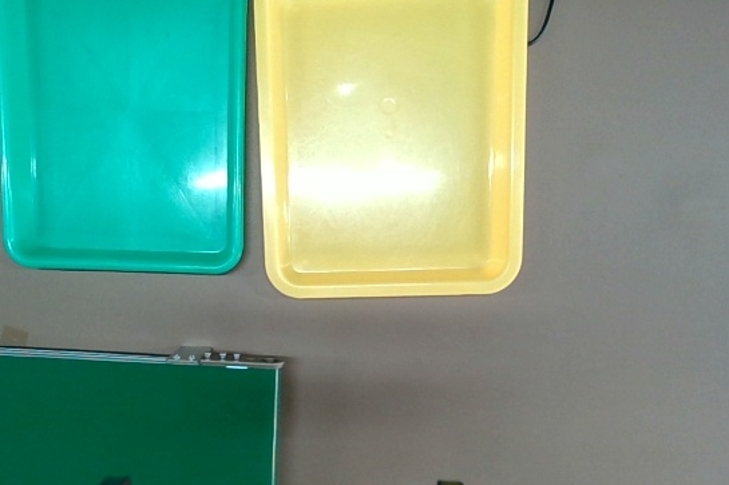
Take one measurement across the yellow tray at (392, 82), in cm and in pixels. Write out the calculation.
Physical size ~ 26.3 cm
Edges: (261, 140), (523, 140)
Apparent size = 523 - 261 = 262 px
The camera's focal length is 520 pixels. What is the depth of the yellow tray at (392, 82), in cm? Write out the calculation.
Distance = focal length * physical size / apparent size = 520 * 26.3 / 262 = 52.2 cm
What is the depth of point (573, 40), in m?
0.527
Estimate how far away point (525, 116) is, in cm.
51.2
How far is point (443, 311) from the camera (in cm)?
56.5
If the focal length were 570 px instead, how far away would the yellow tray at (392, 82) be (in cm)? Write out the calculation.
Distance = focal length * physical size / apparent size = 570 * 26.3 / 262 = 57.2 cm
